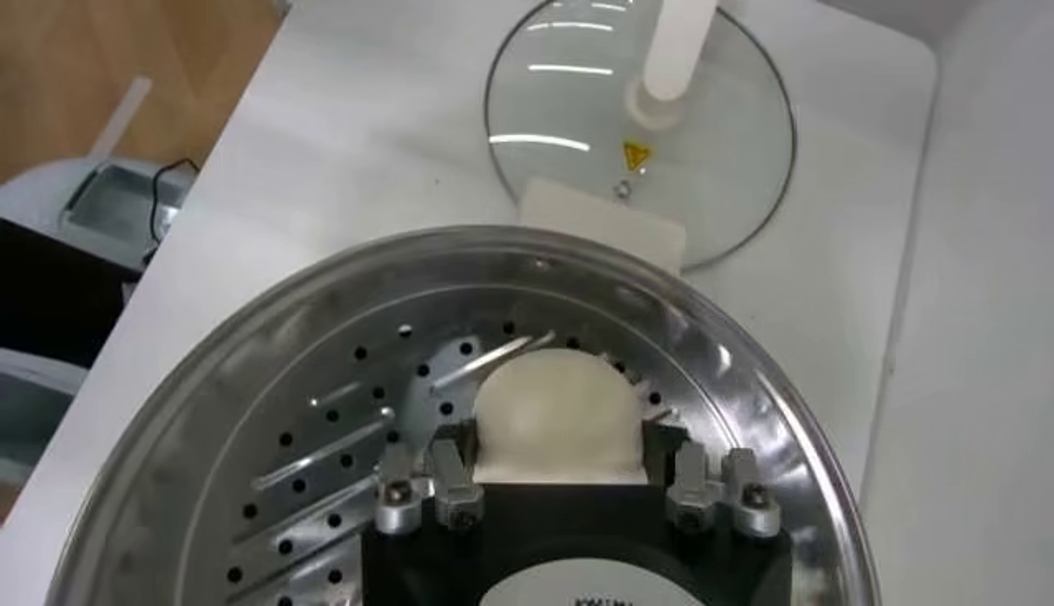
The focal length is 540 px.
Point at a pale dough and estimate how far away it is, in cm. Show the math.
Position in the image: (557, 407)
Opposite edges: (476, 416), (639, 416)
Apparent size = 639 − 476 = 163 px
Physical size ≈ 6.9 cm
Distance = focal length × physical size ÷ apparent size = 540 × 6.9 ÷ 163 = 22.9 cm
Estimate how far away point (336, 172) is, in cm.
45.5
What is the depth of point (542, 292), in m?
0.289
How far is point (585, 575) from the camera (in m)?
0.122
